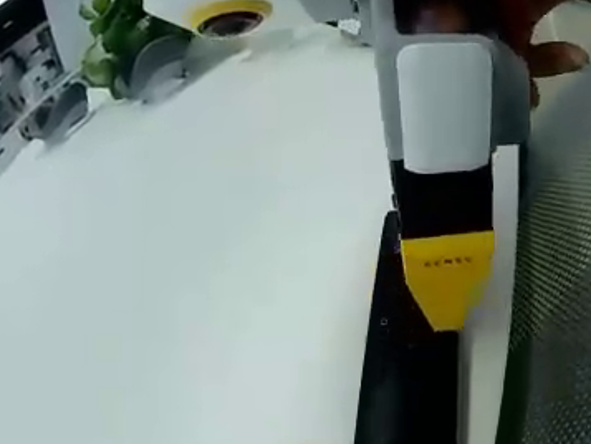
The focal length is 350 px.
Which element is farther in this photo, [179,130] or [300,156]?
[179,130]

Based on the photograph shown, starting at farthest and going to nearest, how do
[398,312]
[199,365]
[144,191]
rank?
1. [144,191]
2. [199,365]
3. [398,312]

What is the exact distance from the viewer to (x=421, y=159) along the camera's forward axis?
80 mm

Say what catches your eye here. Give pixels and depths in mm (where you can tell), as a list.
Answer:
- green plant [115,14]
- long black remote control [401,411]: 108 mm
- white table [139,304]: 201 mm

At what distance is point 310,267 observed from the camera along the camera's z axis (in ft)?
0.60

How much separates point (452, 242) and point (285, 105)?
27.3 centimetres

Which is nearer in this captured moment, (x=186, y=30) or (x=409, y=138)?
(x=409, y=138)

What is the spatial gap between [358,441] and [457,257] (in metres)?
0.08

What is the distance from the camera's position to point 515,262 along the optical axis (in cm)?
15.0

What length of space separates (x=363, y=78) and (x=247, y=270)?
24.6 cm

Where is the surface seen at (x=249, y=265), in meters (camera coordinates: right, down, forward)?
(-0.026, 0.024, 0.195)

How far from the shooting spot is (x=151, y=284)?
209 mm

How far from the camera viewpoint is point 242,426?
132 mm

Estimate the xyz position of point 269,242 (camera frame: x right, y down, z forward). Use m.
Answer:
(-0.015, 0.012, 0.203)

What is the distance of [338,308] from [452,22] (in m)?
0.13

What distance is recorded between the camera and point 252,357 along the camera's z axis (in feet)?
0.51

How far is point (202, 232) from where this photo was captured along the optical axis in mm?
227

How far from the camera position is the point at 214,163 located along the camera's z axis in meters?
0.29
